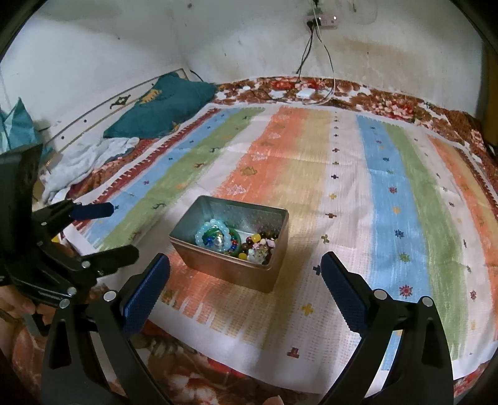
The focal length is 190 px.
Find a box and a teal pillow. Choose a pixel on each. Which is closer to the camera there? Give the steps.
Box: at (244, 217), depth ≈ 28.7 cm
Teal pillow: at (173, 100), depth ≈ 80.6 cm
Depths: 28.7 < 80.6
Answer: box
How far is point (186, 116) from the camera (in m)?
0.791
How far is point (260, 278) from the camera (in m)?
0.205
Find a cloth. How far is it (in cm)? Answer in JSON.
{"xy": [389, 196], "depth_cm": 31.5}
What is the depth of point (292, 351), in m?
0.157
